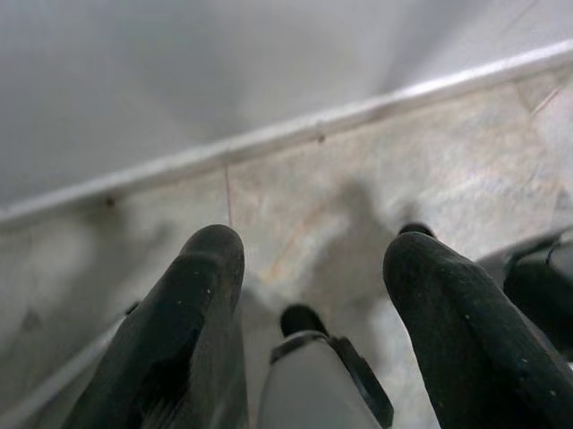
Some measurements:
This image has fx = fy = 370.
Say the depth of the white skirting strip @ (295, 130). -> Roughly 0.584 m
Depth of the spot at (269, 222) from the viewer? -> Roughly 0.663 m
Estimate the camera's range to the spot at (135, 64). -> Roughly 0.305 m
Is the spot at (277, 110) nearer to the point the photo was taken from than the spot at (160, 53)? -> No
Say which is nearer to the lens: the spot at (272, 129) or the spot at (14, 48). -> The spot at (14, 48)
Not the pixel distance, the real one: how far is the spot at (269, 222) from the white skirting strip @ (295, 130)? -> Roughly 0.176 m
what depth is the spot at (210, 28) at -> Roughly 0.290 m
